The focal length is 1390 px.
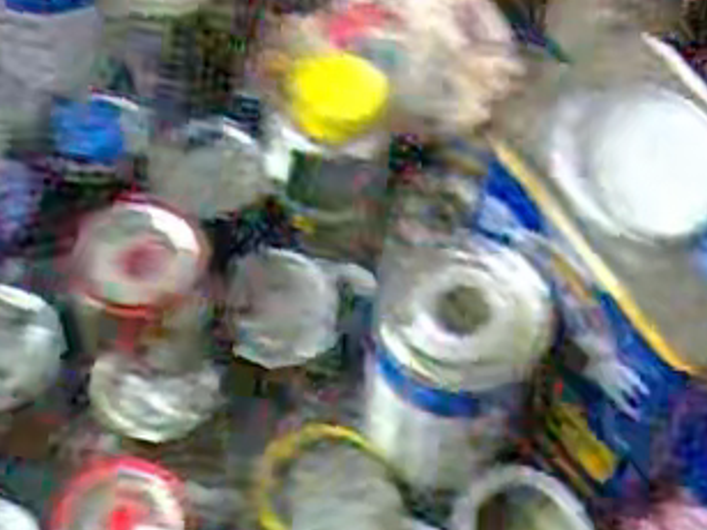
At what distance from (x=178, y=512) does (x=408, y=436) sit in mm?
132

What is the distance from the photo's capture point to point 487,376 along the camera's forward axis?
663mm

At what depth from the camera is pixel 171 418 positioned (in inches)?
30.35

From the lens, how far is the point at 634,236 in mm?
630

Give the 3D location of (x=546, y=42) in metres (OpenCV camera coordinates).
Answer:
(0.124, -0.142, 0.885)

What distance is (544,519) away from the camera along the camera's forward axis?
0.77 metres

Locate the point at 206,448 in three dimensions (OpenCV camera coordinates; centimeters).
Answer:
(-8.2, 10.1, 77.0)

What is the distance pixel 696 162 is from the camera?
63.6 cm

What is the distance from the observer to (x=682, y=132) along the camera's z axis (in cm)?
64.0

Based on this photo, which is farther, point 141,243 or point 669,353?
point 141,243

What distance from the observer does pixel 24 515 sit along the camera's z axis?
2.430ft

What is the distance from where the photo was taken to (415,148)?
2.814 feet

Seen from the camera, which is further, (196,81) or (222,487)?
(196,81)

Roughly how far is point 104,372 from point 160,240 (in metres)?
0.08

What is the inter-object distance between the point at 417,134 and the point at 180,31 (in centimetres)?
15.7

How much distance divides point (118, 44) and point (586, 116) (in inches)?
12.91

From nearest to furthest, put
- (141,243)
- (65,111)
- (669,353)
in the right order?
(669,353) → (141,243) → (65,111)

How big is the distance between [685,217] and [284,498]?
27.6 centimetres

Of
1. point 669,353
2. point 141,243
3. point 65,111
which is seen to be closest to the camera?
point 669,353

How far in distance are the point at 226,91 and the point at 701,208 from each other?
13.15 inches

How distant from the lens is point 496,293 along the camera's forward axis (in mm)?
673

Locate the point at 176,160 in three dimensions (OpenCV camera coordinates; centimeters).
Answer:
(-10.9, -6.4, 85.6)
